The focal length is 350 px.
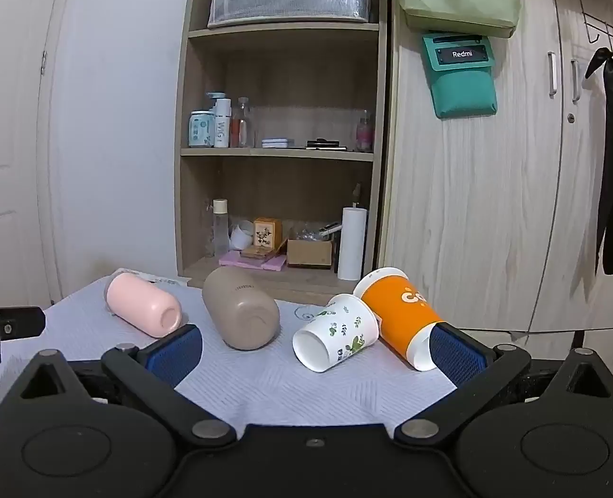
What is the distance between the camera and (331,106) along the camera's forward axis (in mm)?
989

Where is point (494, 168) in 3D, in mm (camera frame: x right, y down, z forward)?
(385, -166, 642)

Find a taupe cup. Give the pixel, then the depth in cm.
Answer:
[241,308], 38.3 cm

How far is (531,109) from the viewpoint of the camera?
1.943 ft

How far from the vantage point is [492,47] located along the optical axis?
1.880 ft

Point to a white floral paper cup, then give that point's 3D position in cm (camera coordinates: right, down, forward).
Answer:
(335, 332), at (3.1, 8.8, 36.6)

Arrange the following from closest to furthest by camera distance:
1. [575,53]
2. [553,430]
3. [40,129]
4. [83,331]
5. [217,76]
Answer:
[553,430] → [83,331] → [575,53] → [217,76] → [40,129]

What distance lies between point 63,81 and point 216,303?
146.8cm

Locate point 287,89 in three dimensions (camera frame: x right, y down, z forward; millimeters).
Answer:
(-59, -482, 997)

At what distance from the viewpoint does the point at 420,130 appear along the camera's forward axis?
0.651 meters

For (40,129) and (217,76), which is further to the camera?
(40,129)

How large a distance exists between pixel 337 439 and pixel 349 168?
101.3 cm

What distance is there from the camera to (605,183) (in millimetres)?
531

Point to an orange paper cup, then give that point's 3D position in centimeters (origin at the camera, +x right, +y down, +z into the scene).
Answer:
[402, 317], at (11.0, 7.9, 39.2)

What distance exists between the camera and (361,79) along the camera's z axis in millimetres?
952

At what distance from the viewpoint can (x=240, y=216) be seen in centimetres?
111.2

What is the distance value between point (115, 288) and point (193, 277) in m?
0.458

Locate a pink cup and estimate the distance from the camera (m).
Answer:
(144, 305), 0.399 m

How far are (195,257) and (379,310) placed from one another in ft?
2.170

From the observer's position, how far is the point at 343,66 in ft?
3.115

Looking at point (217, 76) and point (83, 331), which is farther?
point (217, 76)
